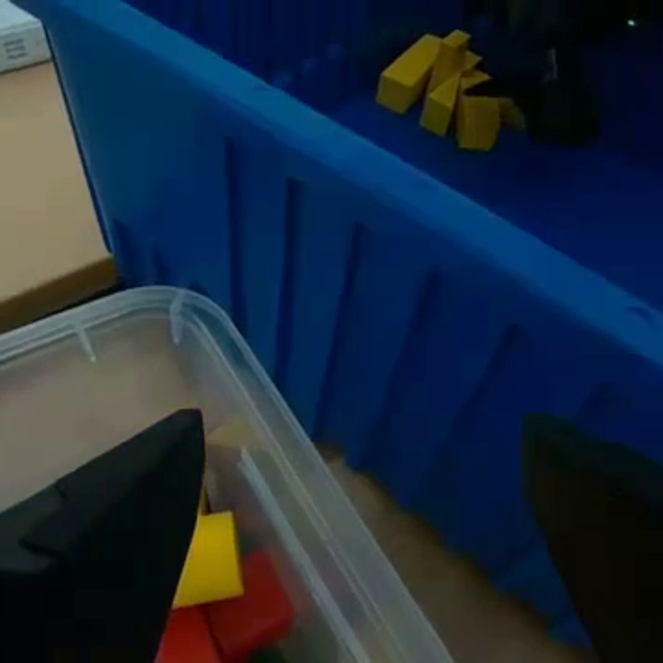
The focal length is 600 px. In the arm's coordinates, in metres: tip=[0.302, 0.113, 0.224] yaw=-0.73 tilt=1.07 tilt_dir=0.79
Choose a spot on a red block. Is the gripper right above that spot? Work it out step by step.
Red block: pixel (256, 612)
Going straight down, the gripper lands at: (317, 620)
Error right in the image ~ -0.020 m
Error up in the image ~ 0.013 m
Image right, in the arm's axes = (cos(yaw), sin(yaw)) = (cos(-0.73), sin(-0.73)) = (0.745, -0.667)
Image up, in the arm's axes = (-sin(yaw), cos(yaw)) = (0.667, 0.745)
Move = error right * image right + error up * image up = -0.020 * (0.745, -0.667) + 0.013 * (0.667, 0.745) = (-0.006, 0.023) m
Target = tip + move = (0.302, 0.113) + (-0.006, 0.023) = (0.296, 0.136) m
Distance to move = sqrt((-0.006)**2 + 0.023**2) = 0.024 m
Lined up (within 0.02 m)? 0.024 >= 0.02, so no
